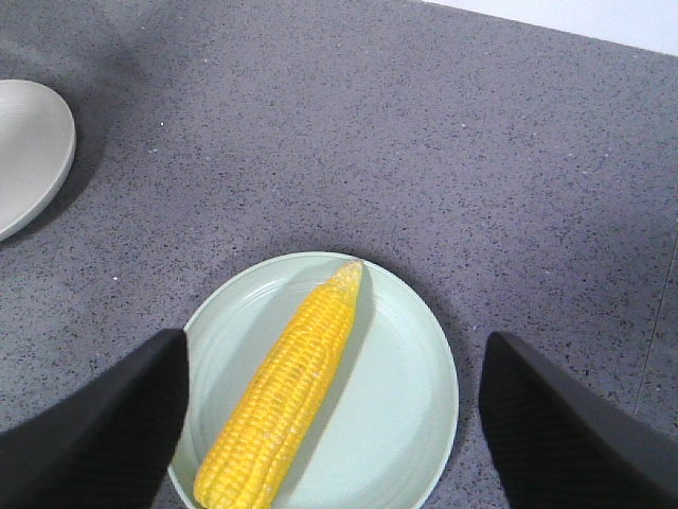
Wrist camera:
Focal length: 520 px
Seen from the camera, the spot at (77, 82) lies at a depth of 56 centimeters.
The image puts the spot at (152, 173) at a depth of 49 centimeters.
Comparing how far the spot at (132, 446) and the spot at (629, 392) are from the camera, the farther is the spot at (629, 392).
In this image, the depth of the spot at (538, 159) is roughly 45 centimeters.
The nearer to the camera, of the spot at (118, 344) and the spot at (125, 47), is the spot at (118, 344).
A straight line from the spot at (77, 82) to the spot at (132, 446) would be 56 centimeters long.
